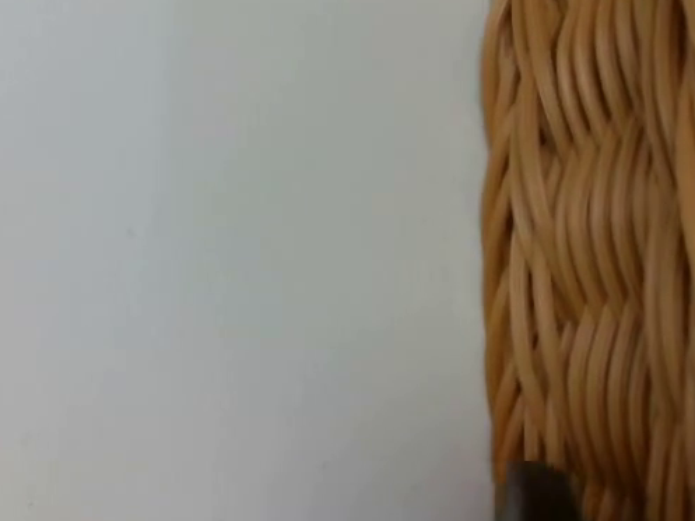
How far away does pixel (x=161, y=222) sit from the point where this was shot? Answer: 5.0 in.
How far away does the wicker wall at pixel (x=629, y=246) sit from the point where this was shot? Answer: 4.3 in.
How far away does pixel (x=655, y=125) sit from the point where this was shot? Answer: 4.1 in.
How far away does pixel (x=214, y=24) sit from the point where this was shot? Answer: 5.3 in.
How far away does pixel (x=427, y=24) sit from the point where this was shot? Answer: 6.1 in.
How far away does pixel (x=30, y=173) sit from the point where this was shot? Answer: 4.7 in.
